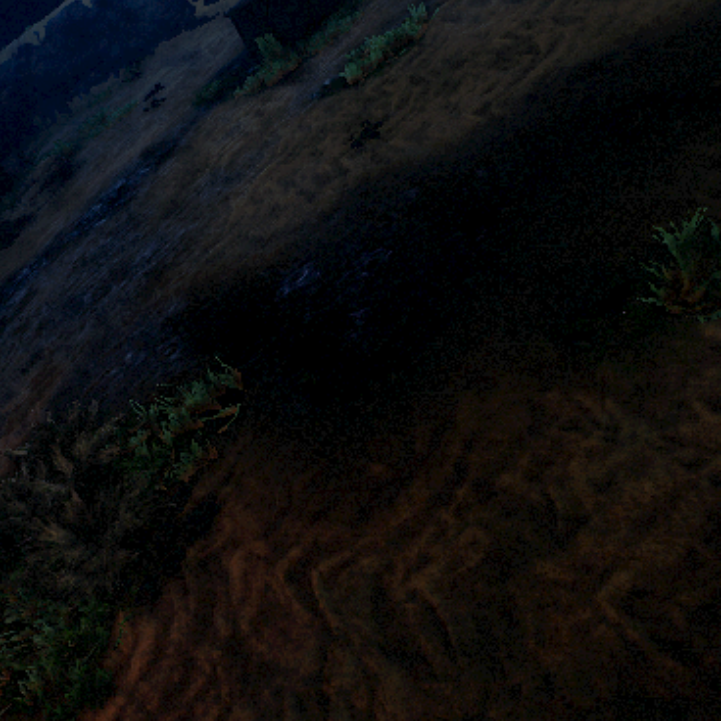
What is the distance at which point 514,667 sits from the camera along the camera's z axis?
208 cm

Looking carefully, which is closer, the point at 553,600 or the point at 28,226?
the point at 553,600

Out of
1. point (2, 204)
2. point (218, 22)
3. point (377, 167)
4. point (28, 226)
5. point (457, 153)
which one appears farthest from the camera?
point (218, 22)

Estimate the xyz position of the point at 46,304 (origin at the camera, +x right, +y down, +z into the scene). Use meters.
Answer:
(-3.98, -0.67, 7.71)

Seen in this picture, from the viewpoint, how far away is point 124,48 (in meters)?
19.3

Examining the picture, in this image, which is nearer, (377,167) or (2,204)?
(377,167)

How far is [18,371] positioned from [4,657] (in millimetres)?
4212

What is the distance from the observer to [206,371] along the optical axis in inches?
174

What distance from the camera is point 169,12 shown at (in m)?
18.8

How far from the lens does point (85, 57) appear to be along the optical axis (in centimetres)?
1988

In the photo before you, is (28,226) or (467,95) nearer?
(467,95)

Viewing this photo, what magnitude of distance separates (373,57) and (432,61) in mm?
978

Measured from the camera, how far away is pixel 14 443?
5169 millimetres

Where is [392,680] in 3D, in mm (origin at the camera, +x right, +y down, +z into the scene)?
(119, 1204, 2229)

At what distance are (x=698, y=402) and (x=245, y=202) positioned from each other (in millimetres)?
4995

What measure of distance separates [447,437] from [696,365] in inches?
41.3

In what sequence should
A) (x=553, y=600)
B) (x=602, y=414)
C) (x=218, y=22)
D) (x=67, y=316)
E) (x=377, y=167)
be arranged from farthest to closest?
1. (x=218, y=22)
2. (x=67, y=316)
3. (x=377, y=167)
4. (x=602, y=414)
5. (x=553, y=600)

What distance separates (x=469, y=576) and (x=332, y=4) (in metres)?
11.4

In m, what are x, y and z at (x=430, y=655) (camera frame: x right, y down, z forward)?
(0.26, 1.10, 2.24)

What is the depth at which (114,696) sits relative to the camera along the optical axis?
2.74 m

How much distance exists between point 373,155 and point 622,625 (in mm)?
4778

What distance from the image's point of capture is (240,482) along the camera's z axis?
344cm

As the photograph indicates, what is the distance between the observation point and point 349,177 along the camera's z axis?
5.76 m
